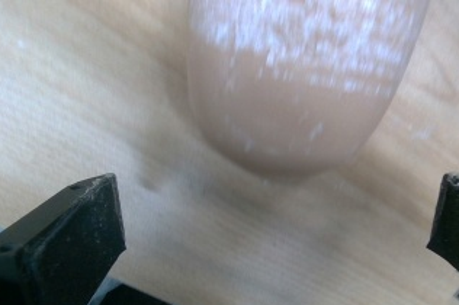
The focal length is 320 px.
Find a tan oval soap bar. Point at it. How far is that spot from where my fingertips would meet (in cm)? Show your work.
Where the fingertips would meet: at (284, 192), depth ≈ 11.2 cm
Tan oval soap bar: at (297, 61), depth ≈ 7.3 cm
Ahead = object depth − fingertip depth = 7.3 − 11.2 = -3.9 cm
Right of the fingertips ≈ 0.0 cm
Down from the fingertips ≈ -3.3 cm
Straight-line distance = √(ahead² + right² + down²) = √((-3.9)² + 0.0² + (-3.3)²) = 5.1 cm
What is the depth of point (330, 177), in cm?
11.3
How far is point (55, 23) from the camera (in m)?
0.092
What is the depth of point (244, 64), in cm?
7.4
